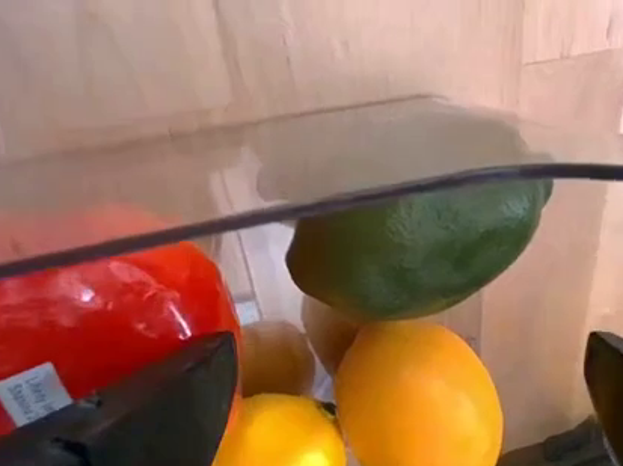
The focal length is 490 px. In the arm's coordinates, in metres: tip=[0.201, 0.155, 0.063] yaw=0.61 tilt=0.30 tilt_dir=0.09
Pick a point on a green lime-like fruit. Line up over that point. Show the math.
Green lime-like fruit: pixel (394, 258)
Going straight down, the gripper lands at: (391, 307)
Error right in the picture ~ -0.001 m
Error up in the picture ~ 0.015 m
Picture right, in the arm's axes = (cos(yaw), sin(yaw)) = (cos(0.61), sin(0.61)) = (0.820, 0.573)
Picture up, in the arm's axes = (-sin(yaw), cos(yaw)) = (-0.573, 0.820)
Move = error right * picture right + error up * picture up = -0.001 * (0.820, 0.573) + 0.015 * (-0.573, 0.820) = (-0.009, 0.012) m
New position = tip + move = (0.201, 0.155) + (-0.009, 0.012) = (0.192, 0.167) m
Length of the move = sqrt((-0.009)**2 + 0.012**2) = 0.015 m
Already lined up (within 0.02 m)? 0.015 < 0.02, so yes
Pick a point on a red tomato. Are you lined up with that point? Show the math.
Red tomato: pixel (95, 317)
Going straight down, the gripper lands at: (391, 307)
Error right in the picture ~ -0.064 m
Error up in the picture ~ 0.015 m, ignoring height (the point only appears below the landing spot because of the viewpoint)
Picture right, in the arm's axes = (cos(yaw), sin(yaw)) = (cos(0.61), sin(0.61)) = (0.820, 0.573)
Picture up, in the arm's axes = (-sin(yaw), cos(yaw)) = (-0.573, 0.820)
Move = error right * picture right + error up * picture up = -0.064 * (0.820, 0.573) + 0.015 * (-0.573, 0.820) = (-0.061, -0.024) m
New position = tip + move = (0.201, 0.155) + (-0.061, -0.024) = (0.140, 0.131) m
Length of the move = sqrt((-0.061)**2 + (-0.024)**2) = 0.066 m
Lined up (within 0.02 m)? 0.066 >= 0.02, so no
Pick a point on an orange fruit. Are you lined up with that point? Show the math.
Orange fruit: pixel (418, 401)
Going straight down, the gripper lands at: (391, 307)
Error right in the picture ~ 0.012 m
Error up in the picture ~ -0.041 m
Picture right, in the arm's axes = (cos(yaw), sin(yaw)) = (cos(0.61), sin(0.61)) = (0.820, 0.573)
Picture up, in the arm's axes = (-sin(yaw), cos(yaw)) = (-0.573, 0.820)
Move = error right * picture right + error up * picture up = 0.012 * (0.820, 0.573) + (-0.041) * (-0.573, 0.820) = (0.033, -0.027) m
New position = tip + move = (0.201, 0.155) + (0.033, -0.027) = (0.234, 0.128) m
Length of the move = sqrt(0.033**2 + (-0.027)**2) = 0.043 m
Lined up (within 0.02 m)? 0.043 >= 0.02, so no
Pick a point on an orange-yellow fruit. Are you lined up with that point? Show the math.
Orange-yellow fruit: pixel (276, 356)
Going straight down, the gripper lands at: (391, 307)
Error right in the picture ~ -0.029 m
Error up in the picture ~ -0.050 m
Picture right, in the arm's axes = (cos(yaw), sin(yaw)) = (cos(0.61), sin(0.61)) = (0.820, 0.573)
Picture up, in the arm's axes = (-sin(yaw), cos(yaw)) = (-0.573, 0.820)
Move = error right * picture right + error up * picture up = -0.029 * (0.820, 0.573) + (-0.050) * (-0.573, 0.820) = (0.005, -0.058) m
New position = tip + move = (0.201, 0.155) + (0.005, -0.058) = (0.206, 0.097) m
Length of the move = sqrt(0.005**2 + (-0.058)**2) = 0.058 m
Lined up (within 0.02 m)? 0.058 >= 0.02, so no
